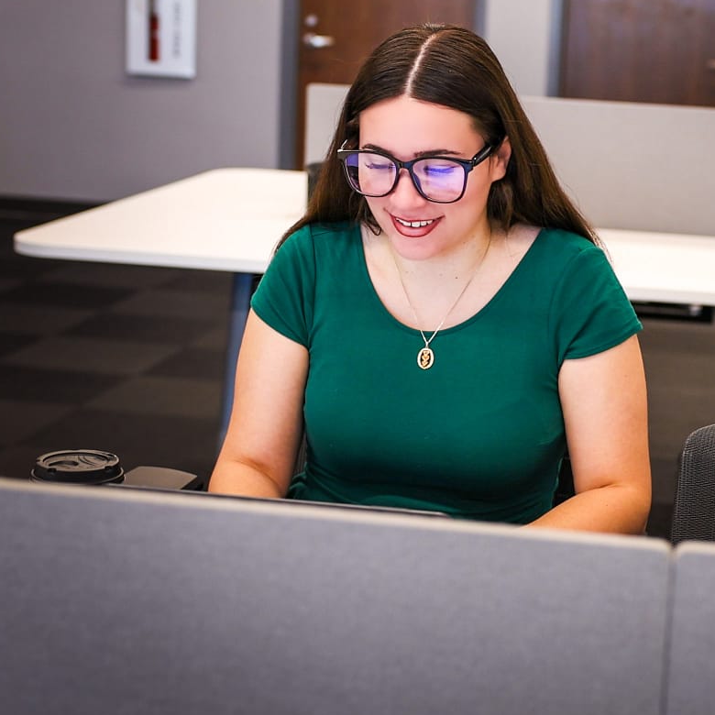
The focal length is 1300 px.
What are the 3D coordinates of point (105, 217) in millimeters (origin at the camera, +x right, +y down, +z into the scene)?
(-563, -313, 2914)

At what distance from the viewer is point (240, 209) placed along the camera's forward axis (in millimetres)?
3113

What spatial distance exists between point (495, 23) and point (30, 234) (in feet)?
14.7

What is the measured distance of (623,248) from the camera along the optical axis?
2.85 m

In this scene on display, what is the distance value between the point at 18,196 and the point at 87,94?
713mm

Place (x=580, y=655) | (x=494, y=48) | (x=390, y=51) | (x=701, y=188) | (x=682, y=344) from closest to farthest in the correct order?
(x=580, y=655) → (x=390, y=51) → (x=701, y=188) → (x=682, y=344) → (x=494, y=48)

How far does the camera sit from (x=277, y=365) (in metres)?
1.52

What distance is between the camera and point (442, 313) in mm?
1474

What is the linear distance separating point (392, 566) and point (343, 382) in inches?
32.6

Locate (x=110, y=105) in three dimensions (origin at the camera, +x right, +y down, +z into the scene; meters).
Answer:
(-1.35, -1.38, 7.13)

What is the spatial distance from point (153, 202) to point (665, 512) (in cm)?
148

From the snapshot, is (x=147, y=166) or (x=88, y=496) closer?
(x=88, y=496)

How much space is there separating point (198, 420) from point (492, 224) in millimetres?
2490

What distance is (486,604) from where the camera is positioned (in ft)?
2.08

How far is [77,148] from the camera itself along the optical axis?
23.6 feet

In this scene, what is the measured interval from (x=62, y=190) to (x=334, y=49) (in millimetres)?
1714

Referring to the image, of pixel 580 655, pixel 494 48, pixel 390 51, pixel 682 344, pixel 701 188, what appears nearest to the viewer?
pixel 580 655

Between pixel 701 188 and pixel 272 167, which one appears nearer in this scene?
pixel 701 188

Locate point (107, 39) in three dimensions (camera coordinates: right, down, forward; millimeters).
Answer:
(-1351, -1718, 7055)

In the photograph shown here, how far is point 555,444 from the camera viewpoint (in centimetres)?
148

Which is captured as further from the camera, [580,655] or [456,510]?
[456,510]

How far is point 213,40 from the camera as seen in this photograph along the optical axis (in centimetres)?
695

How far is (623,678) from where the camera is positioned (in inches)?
24.8
